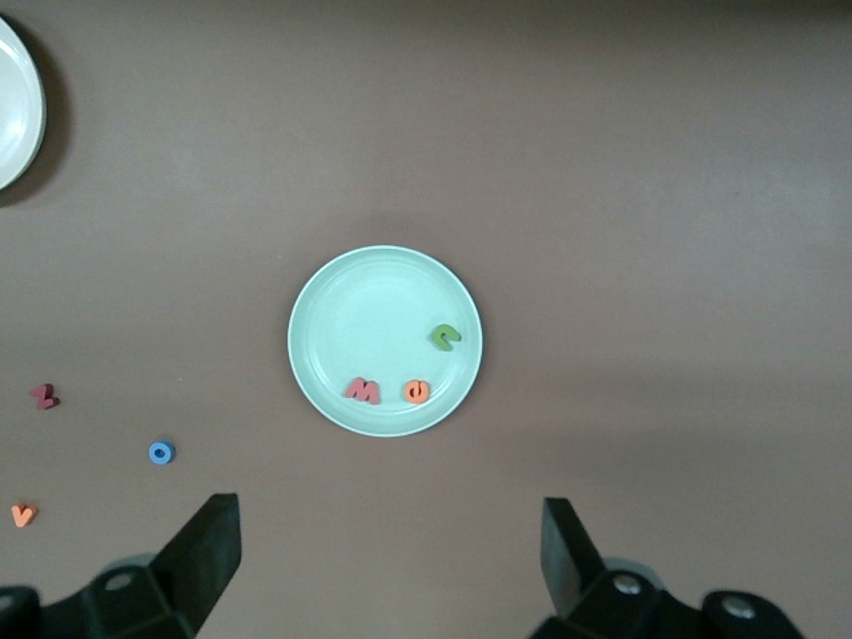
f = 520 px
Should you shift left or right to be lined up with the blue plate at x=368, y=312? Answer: left
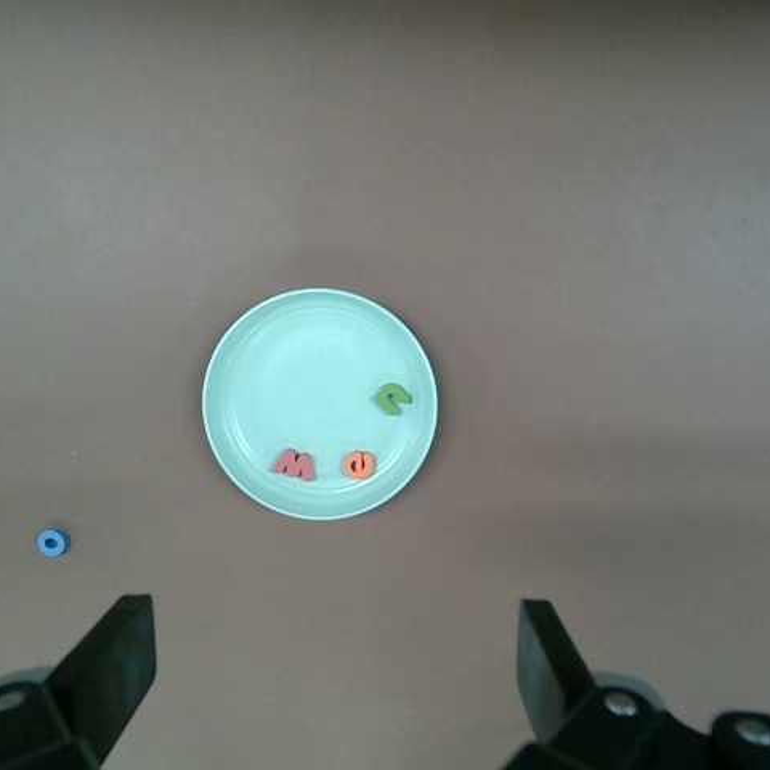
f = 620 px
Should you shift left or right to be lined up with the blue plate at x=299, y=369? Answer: left
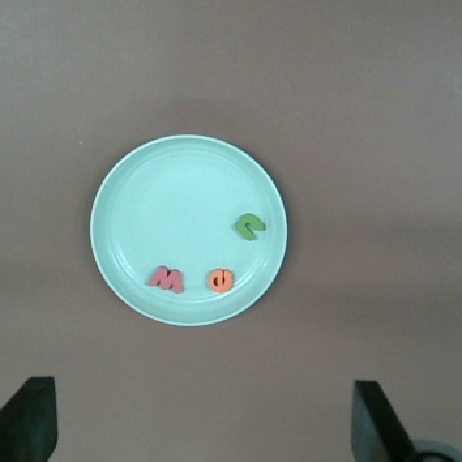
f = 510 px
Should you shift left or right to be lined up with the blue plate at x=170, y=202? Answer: left
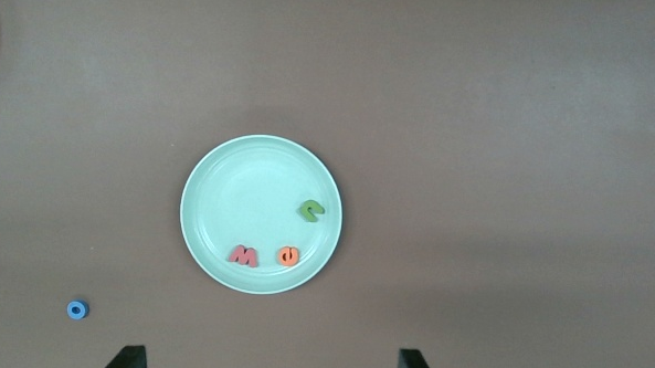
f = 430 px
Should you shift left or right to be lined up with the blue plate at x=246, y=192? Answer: left
